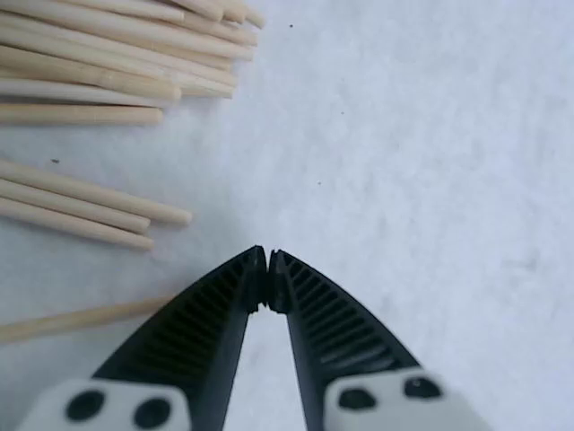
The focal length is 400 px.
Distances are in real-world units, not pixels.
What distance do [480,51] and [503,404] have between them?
0.17 meters

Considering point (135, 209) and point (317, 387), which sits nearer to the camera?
point (317, 387)

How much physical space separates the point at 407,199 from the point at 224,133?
89 millimetres

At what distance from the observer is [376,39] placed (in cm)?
18.9

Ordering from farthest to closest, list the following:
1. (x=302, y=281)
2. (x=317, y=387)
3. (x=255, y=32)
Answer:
(x=255, y=32)
(x=302, y=281)
(x=317, y=387)

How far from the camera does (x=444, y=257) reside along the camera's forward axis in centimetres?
19.3

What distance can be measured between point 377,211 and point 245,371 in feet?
0.29

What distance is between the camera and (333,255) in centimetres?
17.7

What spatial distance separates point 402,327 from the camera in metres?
0.18

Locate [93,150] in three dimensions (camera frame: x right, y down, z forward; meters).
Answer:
(-0.076, -0.025, 0.153)

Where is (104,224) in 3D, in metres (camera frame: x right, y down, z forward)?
(-0.070, 0.003, 0.148)

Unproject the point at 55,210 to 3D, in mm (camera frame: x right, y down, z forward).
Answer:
(-85, -2, 144)

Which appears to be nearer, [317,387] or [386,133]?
[317,387]

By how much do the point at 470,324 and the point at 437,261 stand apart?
35mm

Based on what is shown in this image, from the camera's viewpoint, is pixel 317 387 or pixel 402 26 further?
pixel 402 26

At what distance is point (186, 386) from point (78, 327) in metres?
0.09

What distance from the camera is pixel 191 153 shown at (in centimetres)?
16.3

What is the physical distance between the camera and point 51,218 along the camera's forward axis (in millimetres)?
142

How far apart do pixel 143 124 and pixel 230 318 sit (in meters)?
0.09

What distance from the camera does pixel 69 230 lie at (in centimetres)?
14.4

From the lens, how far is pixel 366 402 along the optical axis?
0.254 ft

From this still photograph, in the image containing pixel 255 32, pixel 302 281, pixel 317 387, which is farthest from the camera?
pixel 255 32

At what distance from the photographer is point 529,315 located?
20.5 cm
